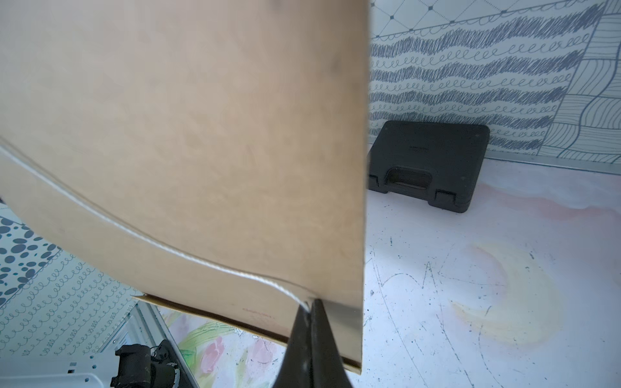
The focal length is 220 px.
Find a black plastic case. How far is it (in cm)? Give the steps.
Position in the image: (427, 161)
Endpoints: (415, 197), (435, 122)
Span in pixels = √((435 − 415)² + (197 − 122)²) = 78 px
Actual span ≈ 18.3 cm
Distance = focal length × actual span / span in pixels = 220 × 18.3 / 78 = 51.6 cm
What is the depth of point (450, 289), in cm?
38.4
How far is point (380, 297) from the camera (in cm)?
42.2
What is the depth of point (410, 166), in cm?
48.4
